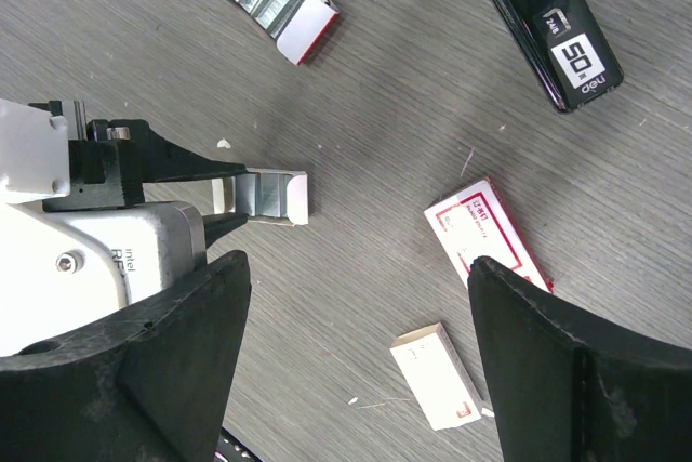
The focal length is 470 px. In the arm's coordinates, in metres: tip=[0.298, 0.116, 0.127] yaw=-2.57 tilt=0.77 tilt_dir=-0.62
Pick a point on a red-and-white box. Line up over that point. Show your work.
Red-and-white box: at (471, 223)
Spot straight below the gripper: (425, 212)
Error right in the image ≈ 0.025 m
Error up in the image ≈ -0.004 m
Image right, in the arm's axes = (cos(yaw), sin(yaw)) = (cos(-2.57), sin(-2.57)) = (-0.841, -0.541)
Image up, in the arm's axes = (-sin(yaw), cos(yaw)) = (0.541, -0.841)
Move = error right × image right + error up × image up = 0.025 × (-0.841, -0.541) + (-0.004) × (0.541, -0.841) = (-0.023, -0.010) m
Target = tip + move = (0.298, 0.116) + (-0.023, -0.010) = (0.275, 0.106) m
Length of the move = √((-0.023)² + (-0.010)²) = 0.025 m
Already lined up (within 0.02 m)? 0.025 ≥ 0.02, so no
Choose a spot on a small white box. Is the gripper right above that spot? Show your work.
Small white box: at (424, 353)
Spot straight below the gripper: (425, 212)
Error right in the image ≈ 0.001 m
Error up in the image ≈ -0.079 m
Image right, in the arm's axes = (cos(yaw), sin(yaw)) = (cos(-2.57), sin(-2.57)) = (-0.841, -0.541)
Image up, in the arm's axes = (-sin(yaw), cos(yaw)) = (0.541, -0.841)
Move = error right × image right + error up × image up = 0.001 × (-0.841, -0.541) + (-0.079) × (0.541, -0.841) = (-0.044, 0.066) m
Target = tip + move = (0.298, 0.116) + (-0.044, 0.066) = (0.254, 0.182) m
Length of the move = √((-0.044)² + 0.066²) = 0.079 m
Lined up (within 0.02 m)? 0.079 ≥ 0.02, so no
